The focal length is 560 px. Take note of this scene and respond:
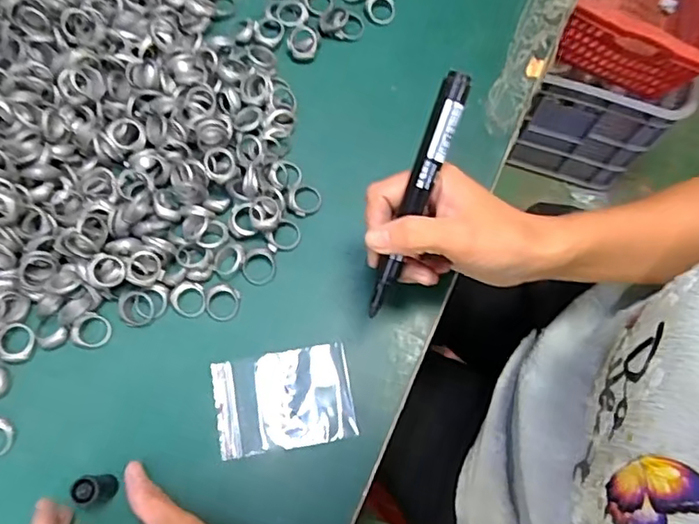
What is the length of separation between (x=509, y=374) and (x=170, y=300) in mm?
277

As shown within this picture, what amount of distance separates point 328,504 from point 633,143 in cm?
95.9

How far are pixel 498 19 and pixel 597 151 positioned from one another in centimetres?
72.8

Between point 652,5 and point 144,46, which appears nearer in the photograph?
point 144,46

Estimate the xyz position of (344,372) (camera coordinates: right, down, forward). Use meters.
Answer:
(-0.003, 0.070, 0.355)

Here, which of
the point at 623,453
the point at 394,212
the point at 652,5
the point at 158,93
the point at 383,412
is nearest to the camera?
the point at 623,453

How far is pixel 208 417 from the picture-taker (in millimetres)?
348

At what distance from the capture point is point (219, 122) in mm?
394

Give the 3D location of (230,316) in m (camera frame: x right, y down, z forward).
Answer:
(-0.078, 0.036, 0.364)

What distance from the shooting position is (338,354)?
14.08 inches

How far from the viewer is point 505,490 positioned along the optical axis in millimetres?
416

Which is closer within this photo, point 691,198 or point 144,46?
point 691,198

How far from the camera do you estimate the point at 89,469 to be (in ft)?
1.117

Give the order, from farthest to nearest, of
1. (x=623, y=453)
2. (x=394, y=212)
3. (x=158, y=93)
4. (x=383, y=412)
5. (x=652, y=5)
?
(x=652, y=5) > (x=158, y=93) > (x=383, y=412) > (x=394, y=212) > (x=623, y=453)

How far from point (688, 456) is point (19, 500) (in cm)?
35.8

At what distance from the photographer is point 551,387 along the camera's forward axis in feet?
1.303

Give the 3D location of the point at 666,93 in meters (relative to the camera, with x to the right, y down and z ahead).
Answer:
(0.555, -0.295, 0.974)

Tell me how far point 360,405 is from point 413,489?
0.679 ft

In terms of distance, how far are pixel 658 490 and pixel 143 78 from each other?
1.292 ft

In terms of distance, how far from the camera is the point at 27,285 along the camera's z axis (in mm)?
364

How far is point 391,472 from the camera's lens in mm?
514

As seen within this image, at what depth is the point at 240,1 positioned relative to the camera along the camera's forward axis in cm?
44.8
